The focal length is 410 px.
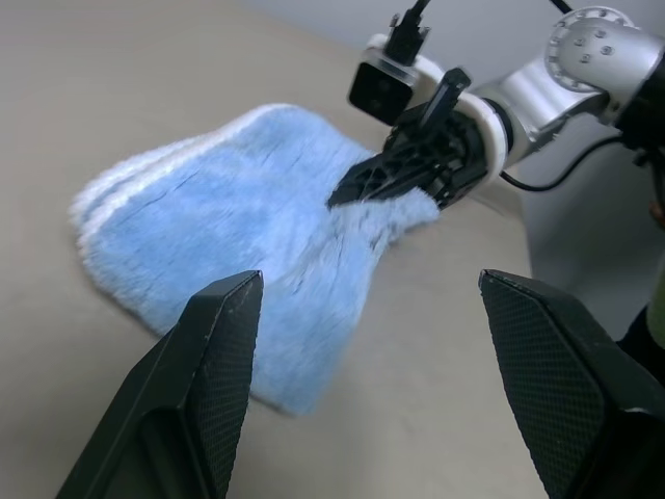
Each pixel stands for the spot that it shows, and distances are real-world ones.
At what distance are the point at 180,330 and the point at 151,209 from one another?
13.0 cm

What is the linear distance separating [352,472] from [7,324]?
0.461 ft

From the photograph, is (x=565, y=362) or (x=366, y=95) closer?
(x=565, y=362)

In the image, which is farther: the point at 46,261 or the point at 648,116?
the point at 648,116

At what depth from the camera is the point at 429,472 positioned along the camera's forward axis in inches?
6.38

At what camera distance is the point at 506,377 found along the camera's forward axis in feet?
0.298

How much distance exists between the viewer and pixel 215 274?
0.173 m

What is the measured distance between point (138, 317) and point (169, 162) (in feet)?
0.262

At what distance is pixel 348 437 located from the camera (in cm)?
16.2

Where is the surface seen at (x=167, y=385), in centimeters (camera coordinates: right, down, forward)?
(-2.5, 2.0, 6.1)

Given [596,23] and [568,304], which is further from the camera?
[596,23]

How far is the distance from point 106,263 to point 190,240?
3.4 cm

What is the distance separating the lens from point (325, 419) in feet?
0.537

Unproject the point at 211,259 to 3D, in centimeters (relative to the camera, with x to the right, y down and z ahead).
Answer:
(-5.3, 0.4, 17.8)

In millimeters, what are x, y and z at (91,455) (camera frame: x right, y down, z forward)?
(-32, 28, 54)

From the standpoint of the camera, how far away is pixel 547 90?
27.2 centimetres

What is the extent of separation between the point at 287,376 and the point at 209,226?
0.076 metres

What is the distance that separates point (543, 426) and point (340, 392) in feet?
0.364

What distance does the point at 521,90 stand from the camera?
0.892 feet

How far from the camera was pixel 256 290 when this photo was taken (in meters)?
0.102

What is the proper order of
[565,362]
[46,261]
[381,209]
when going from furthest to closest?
[381,209]
[46,261]
[565,362]

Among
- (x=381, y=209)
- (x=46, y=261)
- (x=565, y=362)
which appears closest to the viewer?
(x=565, y=362)

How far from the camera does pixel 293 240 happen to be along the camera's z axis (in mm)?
206
